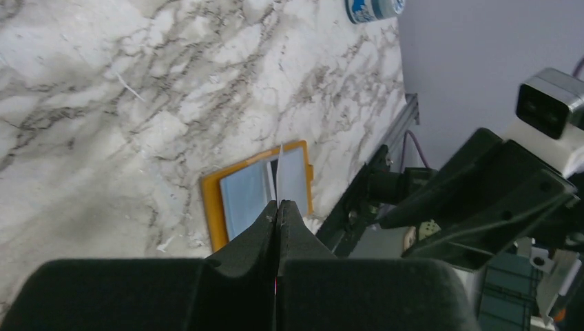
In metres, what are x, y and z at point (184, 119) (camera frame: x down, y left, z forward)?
(-0.044, 0.097, 0.261)

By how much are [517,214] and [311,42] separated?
302mm

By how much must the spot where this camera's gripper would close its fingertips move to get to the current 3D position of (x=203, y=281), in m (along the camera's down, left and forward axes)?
(-0.006, 0.003, -0.115)

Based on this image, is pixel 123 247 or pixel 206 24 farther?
pixel 206 24

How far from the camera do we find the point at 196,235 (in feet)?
0.942

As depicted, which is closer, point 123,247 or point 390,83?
point 123,247

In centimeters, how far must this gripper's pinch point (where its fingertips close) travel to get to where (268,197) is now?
20.2

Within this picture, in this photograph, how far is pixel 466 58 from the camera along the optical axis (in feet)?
2.079

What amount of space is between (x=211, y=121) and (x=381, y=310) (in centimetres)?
27.6

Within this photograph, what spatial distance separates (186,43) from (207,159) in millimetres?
104

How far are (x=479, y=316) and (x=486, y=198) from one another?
2397mm

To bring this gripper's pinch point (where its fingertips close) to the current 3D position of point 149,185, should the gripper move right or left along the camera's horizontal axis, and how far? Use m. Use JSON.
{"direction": "left", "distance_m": 0.112}

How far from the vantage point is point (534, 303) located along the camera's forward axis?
204.5 centimetres

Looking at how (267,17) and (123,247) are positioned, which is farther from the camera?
(267,17)

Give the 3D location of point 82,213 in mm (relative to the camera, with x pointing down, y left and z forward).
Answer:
(31, 149, 208)

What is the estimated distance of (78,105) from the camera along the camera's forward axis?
198 mm

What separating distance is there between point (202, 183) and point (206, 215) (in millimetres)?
33

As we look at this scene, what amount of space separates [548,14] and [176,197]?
675mm

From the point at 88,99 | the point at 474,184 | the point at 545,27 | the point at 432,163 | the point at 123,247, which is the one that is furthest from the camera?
the point at 432,163

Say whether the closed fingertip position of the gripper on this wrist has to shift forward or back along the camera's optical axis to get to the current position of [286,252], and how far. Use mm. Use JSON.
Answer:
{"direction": "back", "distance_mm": 68}

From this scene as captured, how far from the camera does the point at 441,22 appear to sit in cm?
61.4

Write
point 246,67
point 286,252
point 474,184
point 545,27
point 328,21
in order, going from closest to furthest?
point 286,252, point 474,184, point 246,67, point 328,21, point 545,27

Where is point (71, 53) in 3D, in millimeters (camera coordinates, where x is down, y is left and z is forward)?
(-75, 145, 192)

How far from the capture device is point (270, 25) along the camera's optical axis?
33.1 centimetres

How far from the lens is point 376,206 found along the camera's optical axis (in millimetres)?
625

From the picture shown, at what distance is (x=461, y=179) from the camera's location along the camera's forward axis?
26.1 cm

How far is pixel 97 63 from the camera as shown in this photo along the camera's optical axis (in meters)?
0.204
